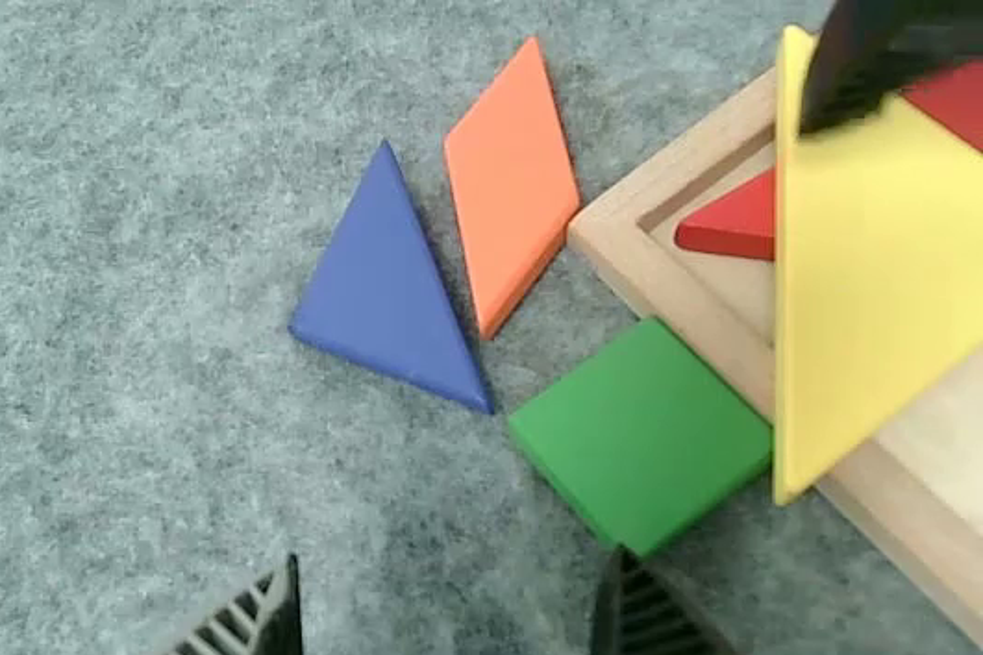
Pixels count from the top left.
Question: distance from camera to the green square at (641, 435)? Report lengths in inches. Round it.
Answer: Close to 6 in.

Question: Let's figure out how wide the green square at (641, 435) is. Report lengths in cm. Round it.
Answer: 4 cm or so.

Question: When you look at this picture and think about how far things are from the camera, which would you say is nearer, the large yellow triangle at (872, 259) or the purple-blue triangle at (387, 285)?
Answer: The large yellow triangle is closer to the camera.

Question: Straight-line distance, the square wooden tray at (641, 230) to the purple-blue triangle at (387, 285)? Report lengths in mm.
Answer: About 53 mm, straight-line.

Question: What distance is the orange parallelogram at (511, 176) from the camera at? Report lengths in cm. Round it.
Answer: Roughly 18 cm.

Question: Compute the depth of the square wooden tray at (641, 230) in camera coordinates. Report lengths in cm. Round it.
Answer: It's roughly 17 cm from the lens.

